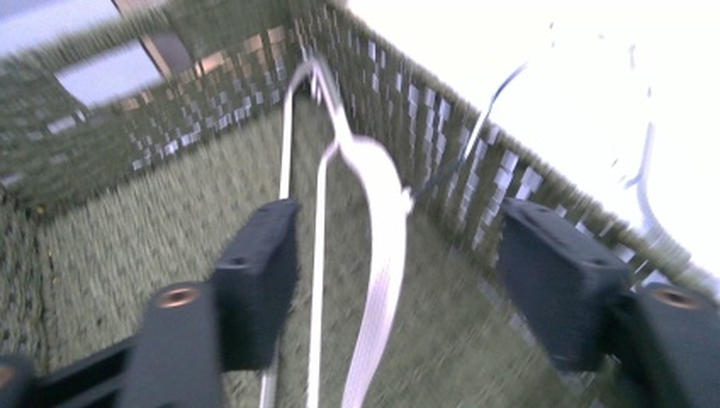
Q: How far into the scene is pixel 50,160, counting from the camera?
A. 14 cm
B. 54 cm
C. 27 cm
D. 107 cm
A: C.
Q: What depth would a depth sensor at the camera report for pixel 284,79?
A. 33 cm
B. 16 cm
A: A.
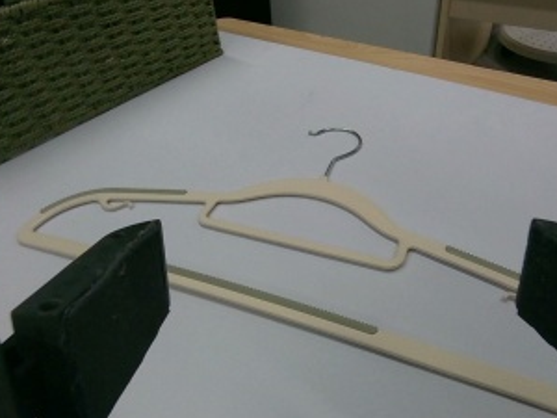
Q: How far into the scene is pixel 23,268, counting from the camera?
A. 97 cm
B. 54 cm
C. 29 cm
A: C.
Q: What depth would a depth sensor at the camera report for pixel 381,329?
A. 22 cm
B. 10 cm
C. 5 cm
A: A.
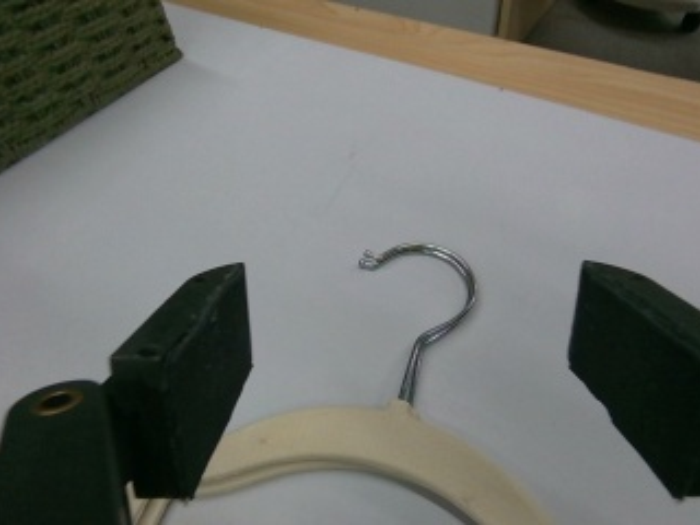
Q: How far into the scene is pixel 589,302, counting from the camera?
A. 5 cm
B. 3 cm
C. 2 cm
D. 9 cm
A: D.
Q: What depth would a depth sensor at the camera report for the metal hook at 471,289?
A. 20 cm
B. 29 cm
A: A.
